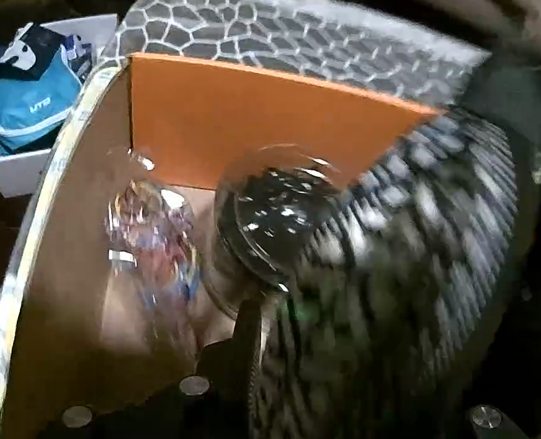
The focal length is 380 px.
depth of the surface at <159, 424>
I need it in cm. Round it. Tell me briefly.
Close to 7 cm.
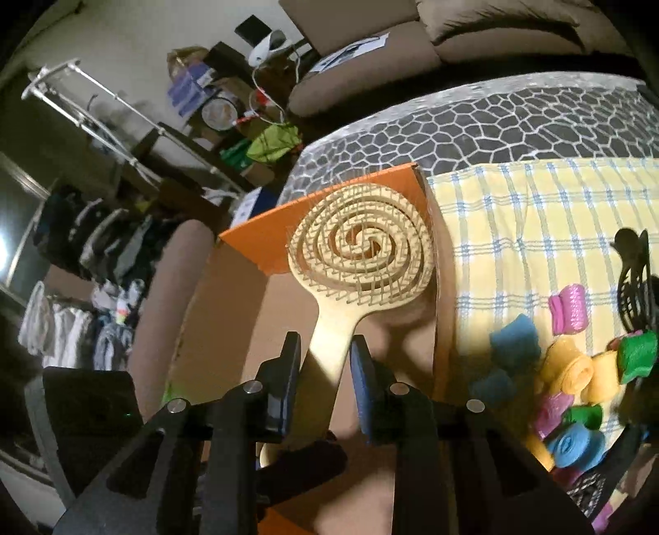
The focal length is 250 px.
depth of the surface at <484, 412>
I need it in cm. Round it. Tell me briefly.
Close to 6 cm.
